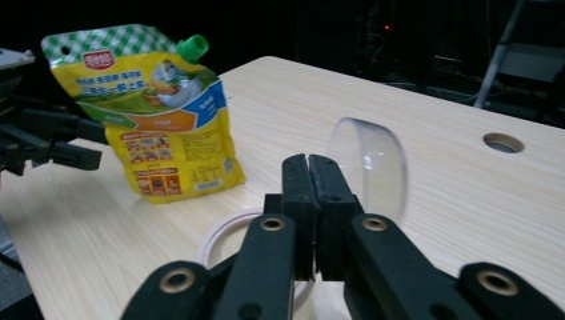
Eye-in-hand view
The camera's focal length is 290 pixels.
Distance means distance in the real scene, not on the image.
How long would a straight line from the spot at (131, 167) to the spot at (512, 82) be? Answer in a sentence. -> The actual distance between the spot at (131, 167) and the spot at (512, 82) is close to 201.9 centimeters.
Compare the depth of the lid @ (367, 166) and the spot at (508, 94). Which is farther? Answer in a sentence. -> Between the lid @ (367, 166) and the spot at (508, 94), the greater distance from the camera belongs to the spot at (508, 94).
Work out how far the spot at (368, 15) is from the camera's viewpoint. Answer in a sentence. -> From where the picture was taken, the spot at (368, 15) is about 177.4 centimeters away.
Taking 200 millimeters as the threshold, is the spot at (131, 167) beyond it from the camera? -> Yes
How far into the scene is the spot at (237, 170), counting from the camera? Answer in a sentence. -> Looking through the camera, the spot at (237, 170) is about 36.5 centimeters away.
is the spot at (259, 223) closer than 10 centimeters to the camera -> Yes
